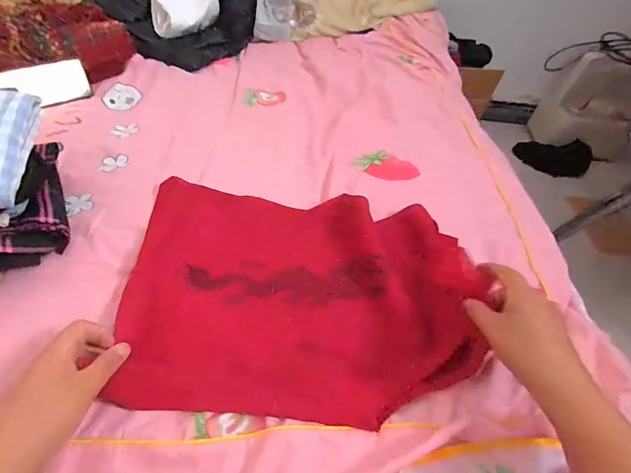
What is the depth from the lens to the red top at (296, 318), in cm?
43.0
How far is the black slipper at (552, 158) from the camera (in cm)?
153.8
